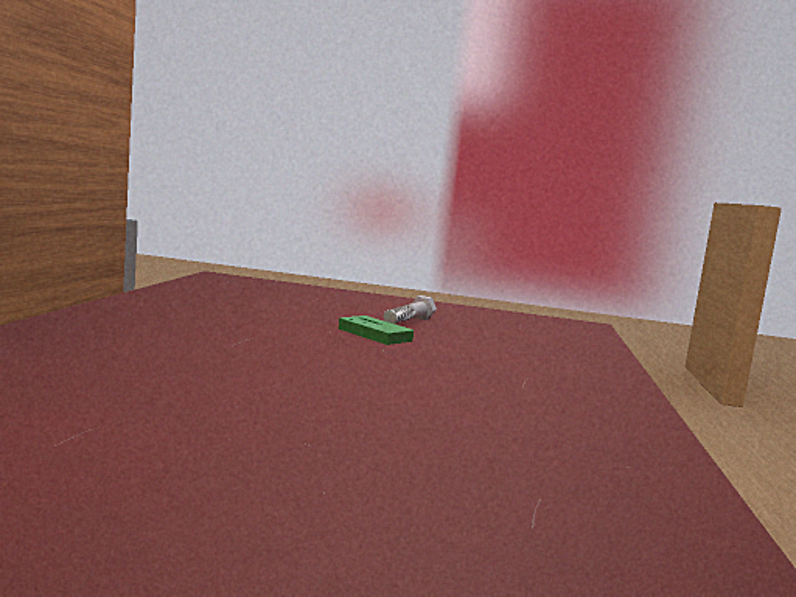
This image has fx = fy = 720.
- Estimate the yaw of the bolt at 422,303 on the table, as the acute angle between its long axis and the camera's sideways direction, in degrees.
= 64
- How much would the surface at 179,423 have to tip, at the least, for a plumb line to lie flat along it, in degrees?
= 90
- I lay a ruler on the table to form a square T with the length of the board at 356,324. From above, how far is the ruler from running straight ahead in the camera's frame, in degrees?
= 43
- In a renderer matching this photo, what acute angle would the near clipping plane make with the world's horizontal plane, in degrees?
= 81
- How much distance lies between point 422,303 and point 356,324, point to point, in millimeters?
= 154
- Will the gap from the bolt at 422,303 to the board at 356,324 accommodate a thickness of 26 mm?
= No
